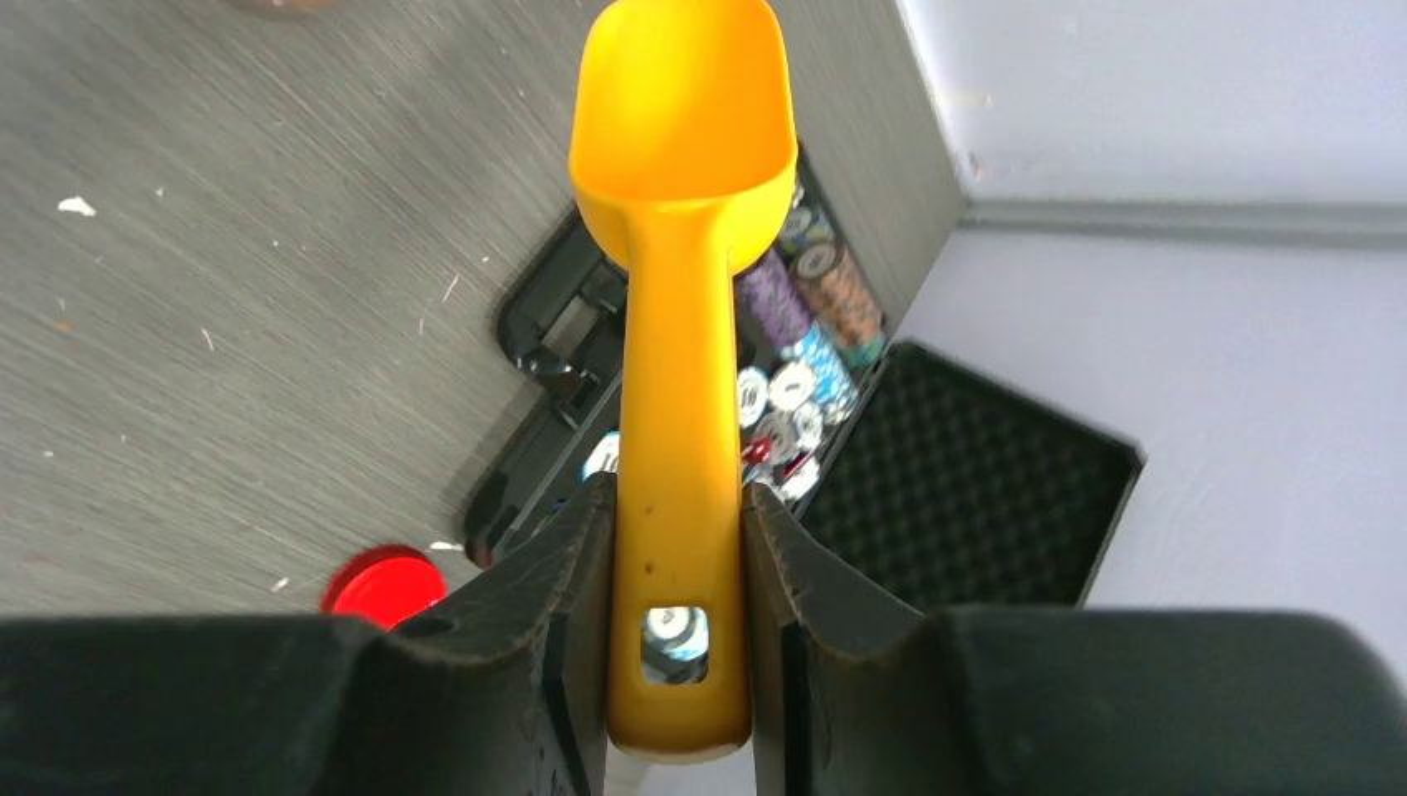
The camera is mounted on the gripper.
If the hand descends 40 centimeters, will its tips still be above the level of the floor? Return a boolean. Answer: false
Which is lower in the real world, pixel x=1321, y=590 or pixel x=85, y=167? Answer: pixel x=85, y=167
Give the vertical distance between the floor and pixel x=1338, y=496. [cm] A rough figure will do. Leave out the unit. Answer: 35
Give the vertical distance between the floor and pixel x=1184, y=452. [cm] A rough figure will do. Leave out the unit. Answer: 26
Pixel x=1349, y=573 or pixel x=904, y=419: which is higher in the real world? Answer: pixel x=1349, y=573
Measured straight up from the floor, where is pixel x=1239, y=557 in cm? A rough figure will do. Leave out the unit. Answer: 31
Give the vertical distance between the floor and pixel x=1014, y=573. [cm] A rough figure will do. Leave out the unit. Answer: 19
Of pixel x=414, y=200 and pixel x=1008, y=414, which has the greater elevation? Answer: pixel x=1008, y=414
